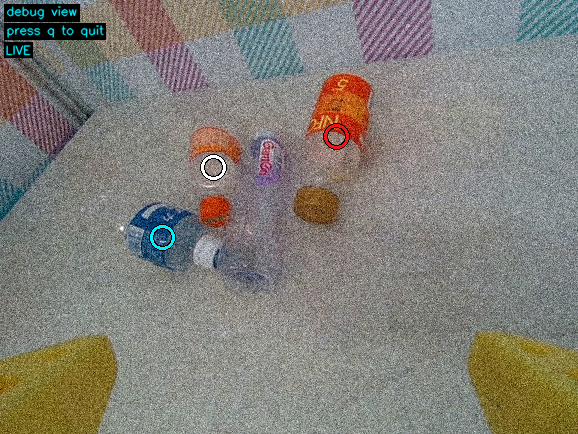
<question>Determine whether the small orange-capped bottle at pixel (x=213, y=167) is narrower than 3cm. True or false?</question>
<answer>False</answer>
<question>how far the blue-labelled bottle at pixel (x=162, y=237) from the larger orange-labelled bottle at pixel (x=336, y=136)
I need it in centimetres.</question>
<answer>Approximately 18.6cm</answer>
